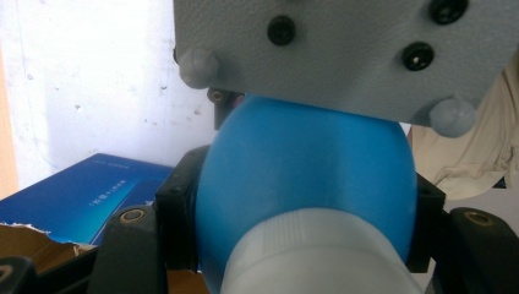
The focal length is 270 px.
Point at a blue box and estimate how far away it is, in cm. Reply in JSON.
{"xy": [78, 199], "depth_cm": 25.5}
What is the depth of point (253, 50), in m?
0.065
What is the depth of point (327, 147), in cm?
7.0
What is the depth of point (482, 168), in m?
0.385
